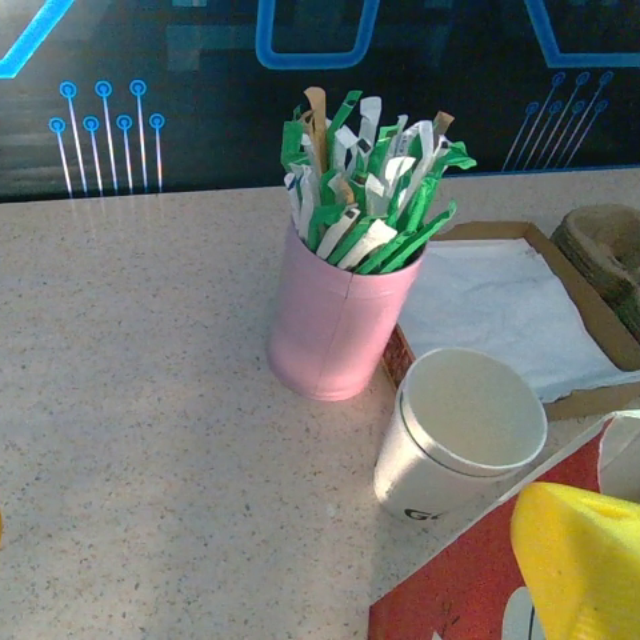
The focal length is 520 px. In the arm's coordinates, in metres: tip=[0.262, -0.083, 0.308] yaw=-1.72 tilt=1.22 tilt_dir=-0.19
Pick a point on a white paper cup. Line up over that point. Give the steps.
White paper cup: pixel (467, 426)
Spot straight below the gripper: below the image
Gap right in the image ≈ 0.178 m
Gap up in the image ≈ 0.162 m
Image right, in the arm's axes = (cos(yaw), sin(yaw)) = (cos(-1.72), sin(-1.72)) = (-0.149, -0.989)
Image up, in the arm's axes = (-sin(yaw), cos(yaw)) = (0.989, -0.149)
Move = gap right × image right + gap up × image up = 0.178 × (-0.149, -0.989) + 0.162 × (0.989, -0.149) = (0.134, -0.200) m
Target = tip + move = (0.262, -0.083) + (0.134, -0.200) = (0.396, -0.283) m
Distance to move = √(0.134² + (-0.200)²) = 0.241 m
Lined up before the move (within 0.02 m)? 0.241 ≥ 0.02, so no
